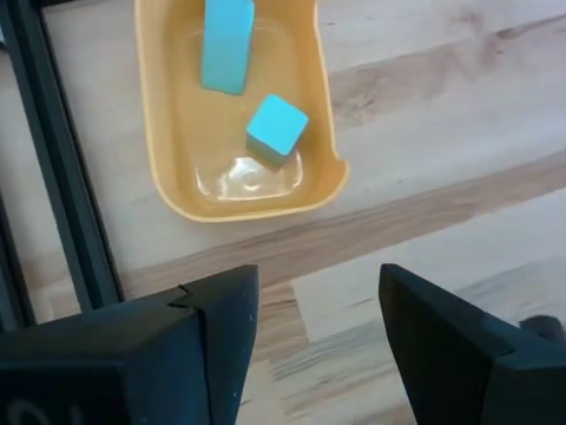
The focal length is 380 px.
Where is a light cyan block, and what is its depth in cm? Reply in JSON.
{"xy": [229, 53], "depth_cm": 24.3}
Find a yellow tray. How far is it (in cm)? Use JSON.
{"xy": [218, 187], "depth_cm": 25.4}
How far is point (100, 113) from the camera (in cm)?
25.1
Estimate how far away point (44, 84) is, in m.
0.23
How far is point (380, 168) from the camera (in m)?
0.27
